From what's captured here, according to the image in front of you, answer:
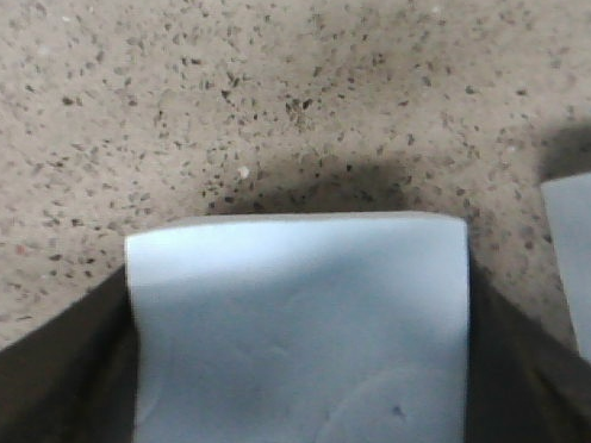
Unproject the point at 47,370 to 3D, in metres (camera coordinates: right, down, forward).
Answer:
(-0.031, 0.019, 0.077)

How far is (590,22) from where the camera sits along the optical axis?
0.154m

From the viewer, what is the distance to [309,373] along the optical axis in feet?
0.324

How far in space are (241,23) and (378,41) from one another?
39 millimetres

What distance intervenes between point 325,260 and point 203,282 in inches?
0.81

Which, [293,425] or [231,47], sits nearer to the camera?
[293,425]

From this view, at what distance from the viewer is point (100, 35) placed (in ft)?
0.535

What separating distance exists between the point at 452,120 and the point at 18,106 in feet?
0.396

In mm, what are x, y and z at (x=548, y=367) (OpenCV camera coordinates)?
(35, 20, 81)

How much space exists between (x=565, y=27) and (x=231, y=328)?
0.404 feet

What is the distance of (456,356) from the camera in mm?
99

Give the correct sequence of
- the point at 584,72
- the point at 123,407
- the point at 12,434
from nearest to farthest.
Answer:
the point at 12,434
the point at 123,407
the point at 584,72

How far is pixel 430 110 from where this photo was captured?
6.21 inches

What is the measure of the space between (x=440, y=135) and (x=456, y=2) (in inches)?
1.46

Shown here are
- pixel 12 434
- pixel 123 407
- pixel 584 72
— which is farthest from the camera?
pixel 584 72

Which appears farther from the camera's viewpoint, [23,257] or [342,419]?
[23,257]

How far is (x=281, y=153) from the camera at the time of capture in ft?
0.528

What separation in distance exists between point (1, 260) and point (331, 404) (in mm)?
112

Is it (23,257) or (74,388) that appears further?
(23,257)

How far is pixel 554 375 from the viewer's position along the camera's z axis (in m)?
0.079

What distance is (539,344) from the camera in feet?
0.284

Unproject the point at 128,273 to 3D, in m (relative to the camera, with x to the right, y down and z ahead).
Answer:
(-0.028, 0.008, 0.099)

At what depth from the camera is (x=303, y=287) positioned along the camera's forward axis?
98 mm
